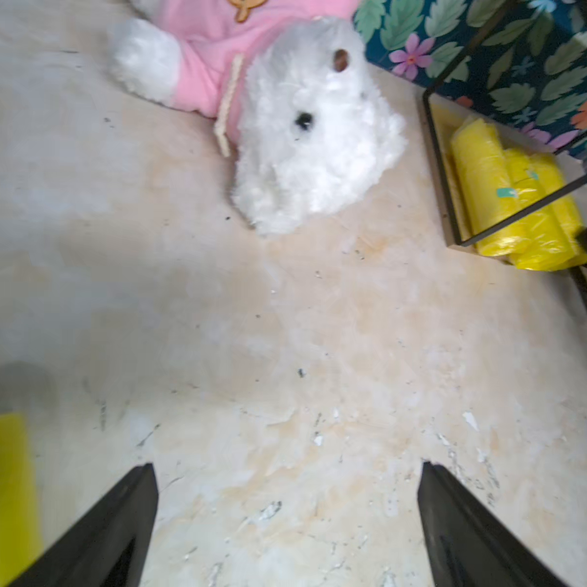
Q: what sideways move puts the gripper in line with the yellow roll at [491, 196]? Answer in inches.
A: right: 8.4 in
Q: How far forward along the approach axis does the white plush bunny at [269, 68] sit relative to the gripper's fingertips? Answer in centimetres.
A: approximately 19.0 cm
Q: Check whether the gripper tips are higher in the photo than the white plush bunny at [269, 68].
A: no
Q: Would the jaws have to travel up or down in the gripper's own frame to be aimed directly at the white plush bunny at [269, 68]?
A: up
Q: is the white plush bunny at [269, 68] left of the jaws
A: yes
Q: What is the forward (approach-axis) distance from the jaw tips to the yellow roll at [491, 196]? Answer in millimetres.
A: approximately 299 mm
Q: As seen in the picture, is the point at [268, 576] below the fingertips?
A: yes
